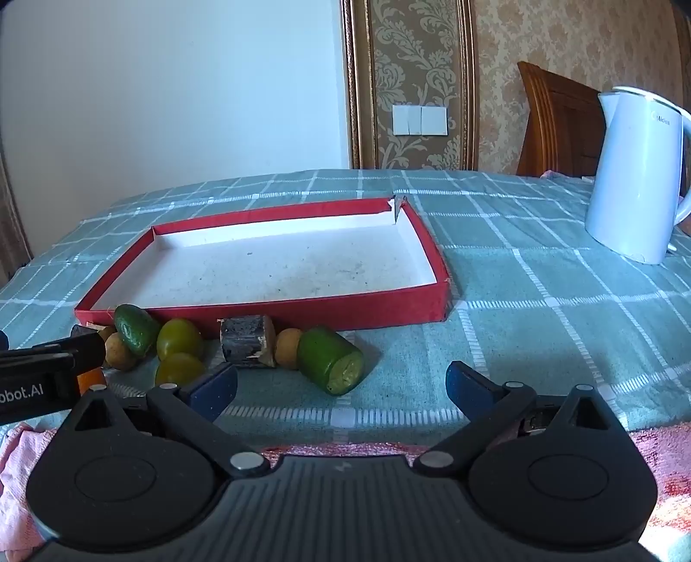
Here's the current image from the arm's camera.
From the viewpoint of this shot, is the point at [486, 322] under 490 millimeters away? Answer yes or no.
Yes.
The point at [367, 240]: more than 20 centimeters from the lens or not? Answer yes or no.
Yes.
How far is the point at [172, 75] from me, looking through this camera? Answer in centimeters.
68.3 centimeters.
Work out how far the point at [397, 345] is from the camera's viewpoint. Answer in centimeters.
21.8 centimeters.
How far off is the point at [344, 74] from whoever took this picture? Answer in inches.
28.6 inches.
